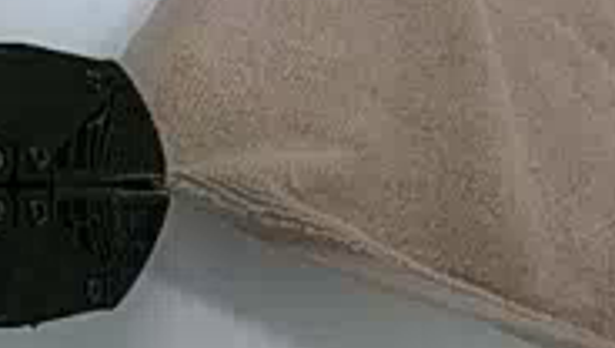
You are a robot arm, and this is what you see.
> So how far away from us is pixel (372, 92) in this picture?
Maybe 26.2 centimetres.
> Range to pixel (523, 342)?
Around 25.9 centimetres.
> Which is farther out, pixel (238, 55) or pixel (553, 128)?
That's pixel (553, 128).
> Depth to pixel (259, 135), please.
That's 24.2 centimetres.
> How far away from the viewer does pixel (259, 165) sit?
I'd say 23.7 centimetres.
